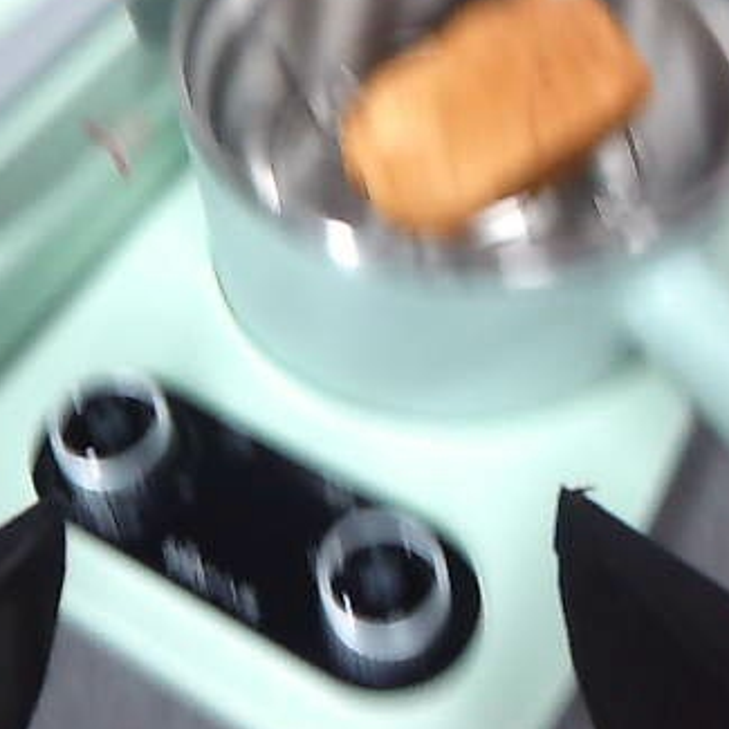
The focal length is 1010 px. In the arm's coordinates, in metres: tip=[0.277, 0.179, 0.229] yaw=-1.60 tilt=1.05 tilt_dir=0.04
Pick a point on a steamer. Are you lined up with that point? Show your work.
Steamer: pixel (465, 312)
Spot straight below the gripper: below the image
Offset right in the image ≈ 0.029 m
Offset up in the image ≈ 0.092 m
Image right, in the arm's axes = (cos(yaw), sin(yaw)) = (cos(-1.60), sin(-1.60)) = (-0.029, -1.000)
Image up, in the arm's axes = (-sin(yaw), cos(yaw)) = (1.000, -0.029)
Move = offset right × image right + offset up × image up = 0.029 × (-0.029, -1.000) + 0.092 × (1.000, -0.029) = (0.091, -0.032) m
Goal = tip + move = (0.277, 0.179) + (0.091, -0.032) = (0.368, 0.147) m
Length of the move = √(0.091² + (-0.032)²) = 0.096 m
Lined up (within 0.02 m)? 0.096 ≥ 0.02, so no
